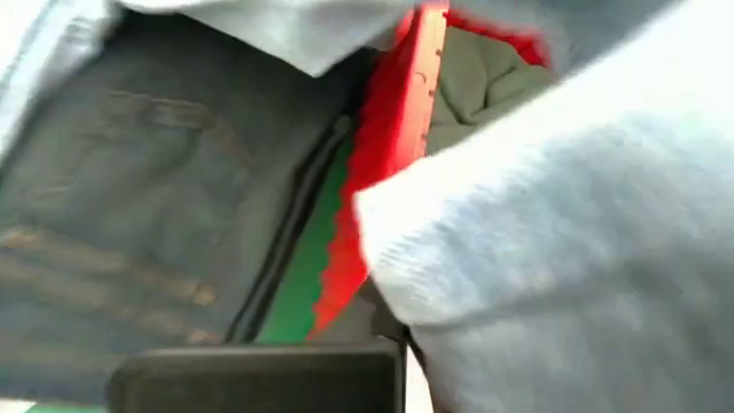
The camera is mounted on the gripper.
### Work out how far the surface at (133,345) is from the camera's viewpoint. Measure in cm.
28.9 centimeters

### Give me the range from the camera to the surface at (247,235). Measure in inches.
13.2 inches

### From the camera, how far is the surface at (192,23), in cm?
35.3 centimeters

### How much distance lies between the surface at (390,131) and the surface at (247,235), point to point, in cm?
17.0 centimeters

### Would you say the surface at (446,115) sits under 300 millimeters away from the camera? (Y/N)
N

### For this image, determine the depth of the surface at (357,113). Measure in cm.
40.1 centimeters

